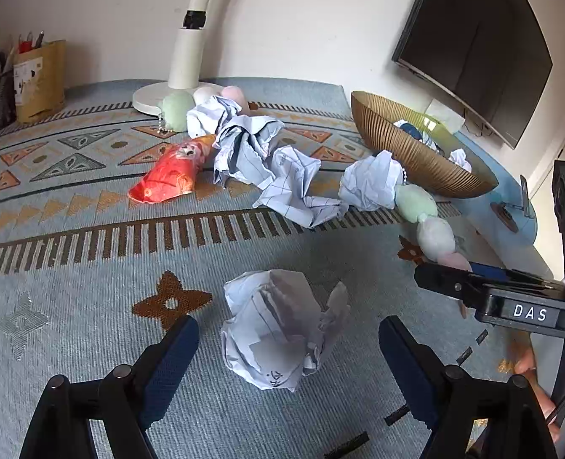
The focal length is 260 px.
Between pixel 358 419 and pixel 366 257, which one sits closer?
pixel 358 419

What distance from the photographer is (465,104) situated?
1.709 feet

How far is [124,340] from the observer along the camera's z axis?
0.334 feet

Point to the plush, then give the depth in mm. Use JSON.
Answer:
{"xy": [425, 220], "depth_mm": 191}

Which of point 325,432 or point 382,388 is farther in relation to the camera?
point 382,388

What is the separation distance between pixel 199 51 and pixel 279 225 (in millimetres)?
315

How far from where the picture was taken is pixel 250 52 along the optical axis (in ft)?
1.31

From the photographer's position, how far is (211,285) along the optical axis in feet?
0.46

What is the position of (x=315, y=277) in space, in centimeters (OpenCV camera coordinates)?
(2.1, 3.1, 16.4)

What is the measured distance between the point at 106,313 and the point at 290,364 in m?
0.10

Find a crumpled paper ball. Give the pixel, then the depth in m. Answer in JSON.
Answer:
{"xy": [282, 329], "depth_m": 0.094}

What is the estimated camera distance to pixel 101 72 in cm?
30.5

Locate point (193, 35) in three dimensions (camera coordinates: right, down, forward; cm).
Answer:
(-12.9, -28.2, 27.9)

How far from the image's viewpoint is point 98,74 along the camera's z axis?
30.4 centimetres

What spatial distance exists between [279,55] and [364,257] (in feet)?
1.42

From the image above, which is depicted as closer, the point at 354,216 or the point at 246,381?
the point at 246,381

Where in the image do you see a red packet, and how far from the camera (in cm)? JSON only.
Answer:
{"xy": [172, 173], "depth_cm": 15.9}

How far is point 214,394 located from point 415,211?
0.20 m

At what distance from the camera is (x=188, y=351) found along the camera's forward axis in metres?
0.09

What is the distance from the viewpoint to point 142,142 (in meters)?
0.23
